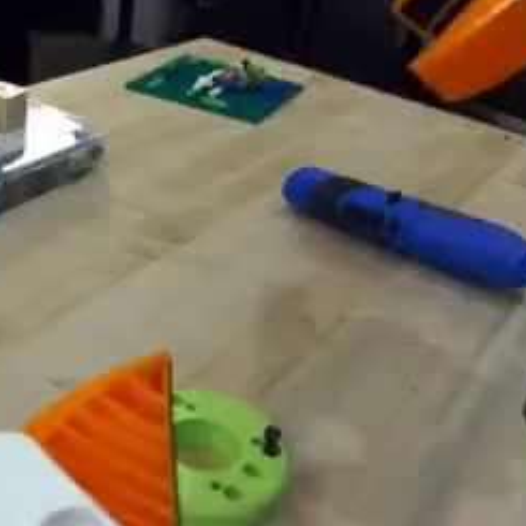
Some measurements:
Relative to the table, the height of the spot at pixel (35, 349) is 0.0 centimeters.
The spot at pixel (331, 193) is 2.7 centimeters above the table.
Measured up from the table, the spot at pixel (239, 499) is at 2.0 centimeters.
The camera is 28.4 centimeters above the table.
